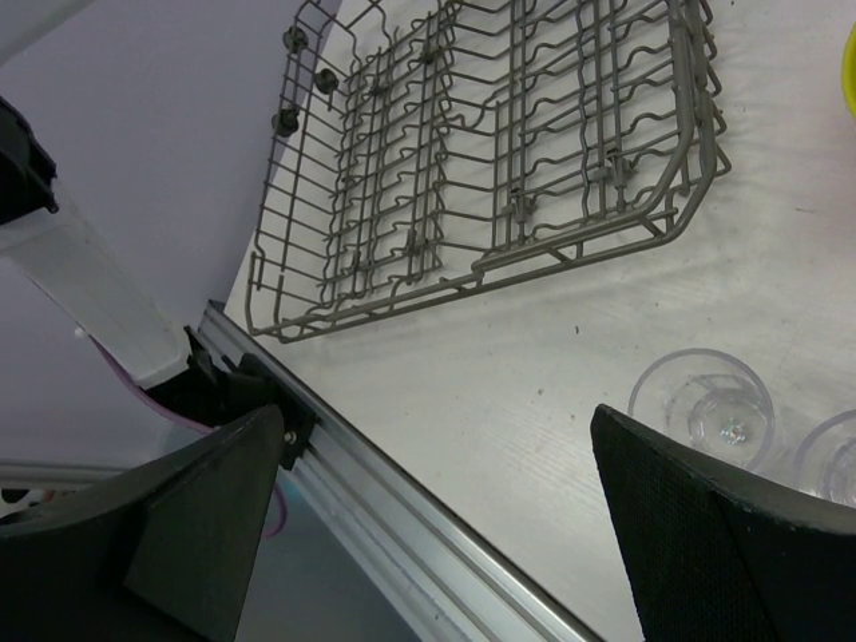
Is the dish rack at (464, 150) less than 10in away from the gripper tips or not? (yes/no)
No
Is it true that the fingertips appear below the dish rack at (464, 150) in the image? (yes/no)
Yes
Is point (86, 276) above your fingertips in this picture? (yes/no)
Yes
